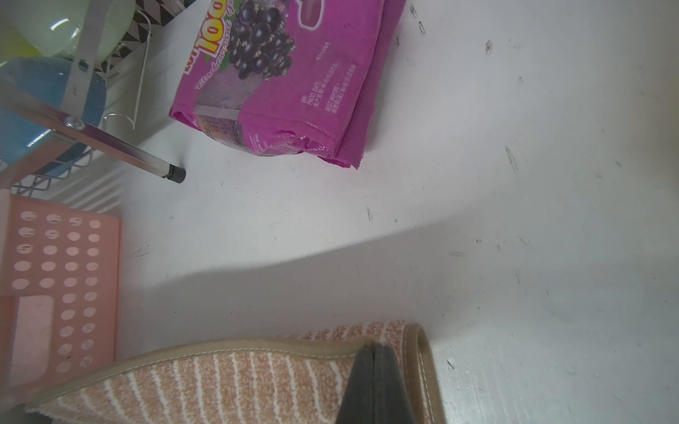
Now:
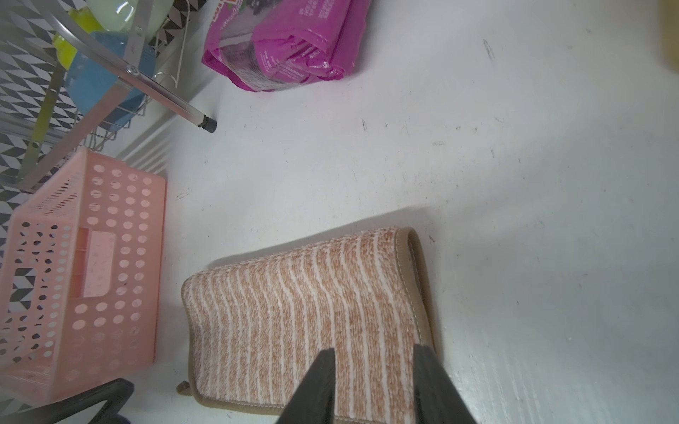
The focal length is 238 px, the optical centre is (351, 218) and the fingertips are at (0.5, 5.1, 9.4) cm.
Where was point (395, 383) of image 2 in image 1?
out of view
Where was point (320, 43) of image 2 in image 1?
[328, 142]
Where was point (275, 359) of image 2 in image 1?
out of view
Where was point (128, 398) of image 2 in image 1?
out of view
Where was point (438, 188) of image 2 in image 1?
[457, 307]
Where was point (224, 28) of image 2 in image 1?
[201, 89]
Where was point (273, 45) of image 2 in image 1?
[267, 132]
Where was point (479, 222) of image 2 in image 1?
[503, 355]
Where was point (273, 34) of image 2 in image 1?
[268, 121]
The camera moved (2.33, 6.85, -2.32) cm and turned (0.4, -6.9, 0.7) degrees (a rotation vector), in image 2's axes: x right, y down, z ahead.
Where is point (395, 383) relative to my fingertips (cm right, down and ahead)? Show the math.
Match in image 1: out of view, so can't triangulate
Estimated depth ≈ 15.1 cm
Right of the camera ≈ 2.8 cm
Down from the camera ≈ 9.7 cm
From the fingertips = (right, down, depth) − fingertips = (2.8, 9.7, 15.1) − (0.5, 5.1, 9.4) = (2.3, 4.6, 5.7) cm
If I closed now, would that point be between the fingertips? no
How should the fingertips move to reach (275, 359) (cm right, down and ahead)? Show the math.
Match in image 1: out of view, so can't triangulate
Estimated depth ≈ 19.6 cm
Right of the camera ≈ -6.3 cm
Down from the camera ≈ 10.9 cm
From the fingertips = (right, down, depth) − fingertips = (-6.3, 10.9, 19.6) − (0.5, 5.1, 9.4) = (-6.8, 5.8, 10.2) cm
If I closed now, would that point be between the fingertips? no
